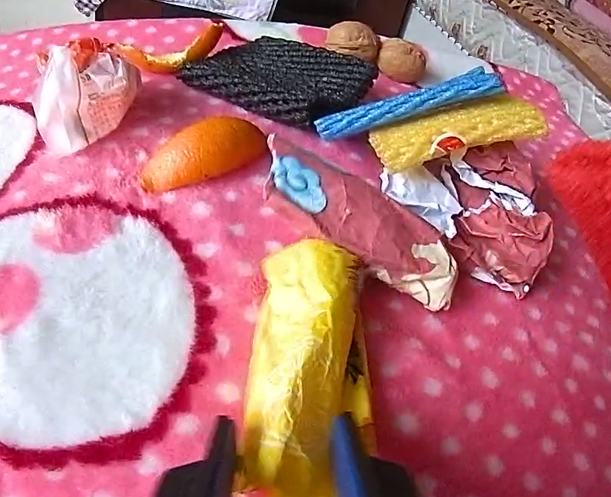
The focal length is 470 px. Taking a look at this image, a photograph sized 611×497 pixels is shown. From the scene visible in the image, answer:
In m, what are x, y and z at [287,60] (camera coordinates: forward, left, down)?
(0.279, 0.010, -0.120)

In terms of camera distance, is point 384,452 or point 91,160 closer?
point 384,452

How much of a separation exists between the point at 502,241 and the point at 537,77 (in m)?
0.309

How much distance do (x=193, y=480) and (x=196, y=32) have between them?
308 millimetres

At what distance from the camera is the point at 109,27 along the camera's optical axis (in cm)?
29.6

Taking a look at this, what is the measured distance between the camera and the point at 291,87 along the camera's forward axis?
253 mm

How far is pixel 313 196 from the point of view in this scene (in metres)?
0.173

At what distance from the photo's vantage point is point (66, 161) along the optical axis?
20.2 centimetres

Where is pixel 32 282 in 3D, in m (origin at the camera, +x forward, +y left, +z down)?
(0.153, 0.102, 0.010)

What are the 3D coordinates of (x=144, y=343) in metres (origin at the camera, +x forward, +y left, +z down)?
(0.147, 0.054, 0.031)

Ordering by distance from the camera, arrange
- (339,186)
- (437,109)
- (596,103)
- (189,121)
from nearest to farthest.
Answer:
1. (339,186)
2. (437,109)
3. (189,121)
4. (596,103)

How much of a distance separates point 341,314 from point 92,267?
9.5cm

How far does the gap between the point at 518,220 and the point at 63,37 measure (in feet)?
1.041

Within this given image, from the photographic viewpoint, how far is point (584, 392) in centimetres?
16.9

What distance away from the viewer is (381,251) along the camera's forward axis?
6.71 inches

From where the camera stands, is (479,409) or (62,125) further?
(62,125)

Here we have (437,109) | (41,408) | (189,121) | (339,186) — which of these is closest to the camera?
(41,408)

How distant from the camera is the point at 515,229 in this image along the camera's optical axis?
0.191 metres

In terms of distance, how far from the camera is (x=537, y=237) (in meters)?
0.186

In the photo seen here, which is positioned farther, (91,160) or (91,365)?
(91,160)

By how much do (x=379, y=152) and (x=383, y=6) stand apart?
1.334 meters

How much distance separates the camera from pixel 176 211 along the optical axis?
19.1cm

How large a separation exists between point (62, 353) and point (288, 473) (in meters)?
0.085
